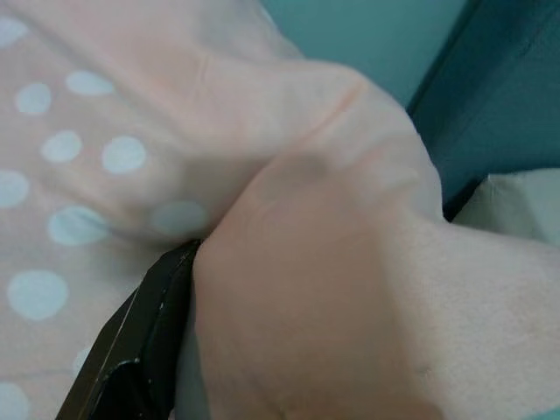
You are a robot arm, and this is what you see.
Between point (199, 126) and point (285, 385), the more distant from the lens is point (199, 126).
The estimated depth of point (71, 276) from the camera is 9 cm.
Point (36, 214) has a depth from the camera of 9 cm.
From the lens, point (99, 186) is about 9 cm away.
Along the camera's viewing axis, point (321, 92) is 10 cm out.
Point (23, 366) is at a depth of 8 cm.
